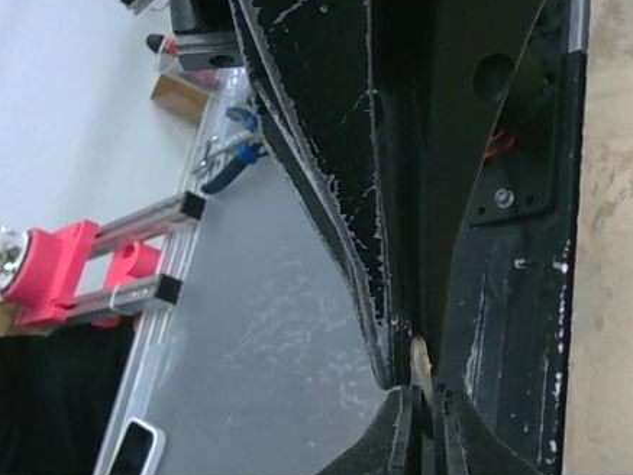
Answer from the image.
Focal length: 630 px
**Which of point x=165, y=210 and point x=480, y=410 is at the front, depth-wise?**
point x=480, y=410

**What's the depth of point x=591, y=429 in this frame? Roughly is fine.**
32 cm

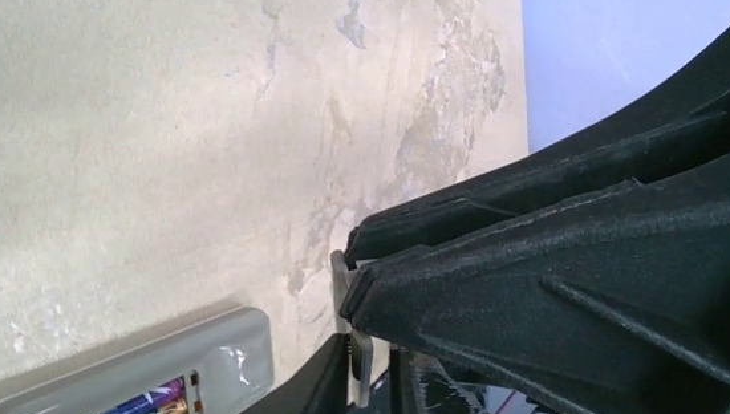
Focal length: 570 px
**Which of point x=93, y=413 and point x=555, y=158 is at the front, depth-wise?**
point x=555, y=158

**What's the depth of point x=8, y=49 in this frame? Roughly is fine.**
21 cm

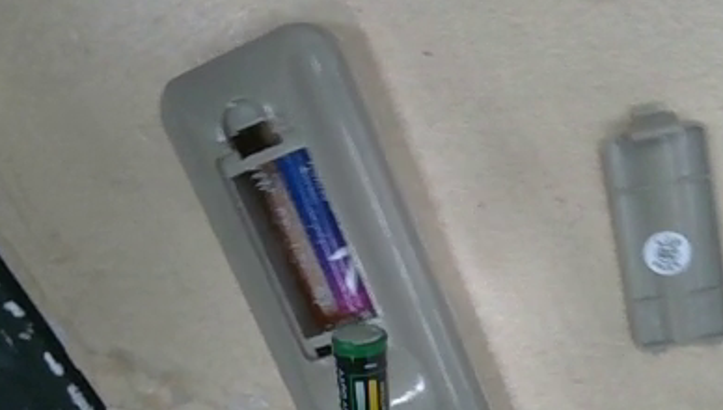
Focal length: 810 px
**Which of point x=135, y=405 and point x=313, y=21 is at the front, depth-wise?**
point x=313, y=21

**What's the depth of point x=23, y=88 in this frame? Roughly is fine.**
23 cm

